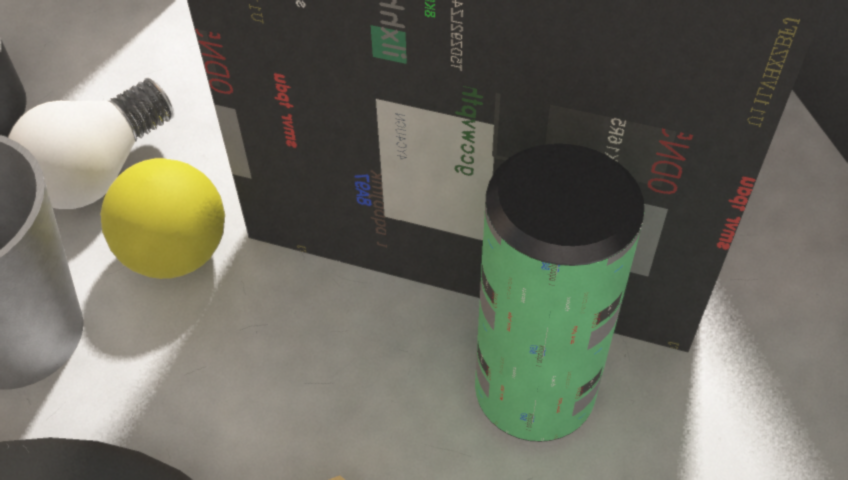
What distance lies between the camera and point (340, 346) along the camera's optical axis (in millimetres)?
434

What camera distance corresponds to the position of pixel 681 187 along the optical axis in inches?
13.80

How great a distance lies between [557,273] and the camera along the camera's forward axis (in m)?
0.304

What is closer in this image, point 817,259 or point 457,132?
point 457,132

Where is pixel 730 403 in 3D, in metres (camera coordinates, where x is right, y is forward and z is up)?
(0.134, 0.413, -0.072)

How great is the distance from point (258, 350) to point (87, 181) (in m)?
0.121

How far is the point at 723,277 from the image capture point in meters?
0.455

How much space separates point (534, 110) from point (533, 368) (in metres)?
0.096

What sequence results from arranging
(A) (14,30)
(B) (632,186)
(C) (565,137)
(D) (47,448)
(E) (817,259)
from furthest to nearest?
1. (A) (14,30)
2. (E) (817,259)
3. (D) (47,448)
4. (C) (565,137)
5. (B) (632,186)

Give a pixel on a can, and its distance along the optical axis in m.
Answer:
[552, 285], 0.310 m

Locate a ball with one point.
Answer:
(162,218)

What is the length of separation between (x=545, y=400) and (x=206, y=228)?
0.173m

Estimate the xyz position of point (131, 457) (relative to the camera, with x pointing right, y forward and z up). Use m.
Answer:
(-0.117, 0.376, -0.087)

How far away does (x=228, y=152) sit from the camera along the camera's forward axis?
1.391ft

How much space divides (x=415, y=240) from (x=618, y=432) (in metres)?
0.123

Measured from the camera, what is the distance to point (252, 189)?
0.440 m

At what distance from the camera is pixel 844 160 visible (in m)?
0.501

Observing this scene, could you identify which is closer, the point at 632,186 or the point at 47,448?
the point at 632,186

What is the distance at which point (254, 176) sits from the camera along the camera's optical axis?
432 mm
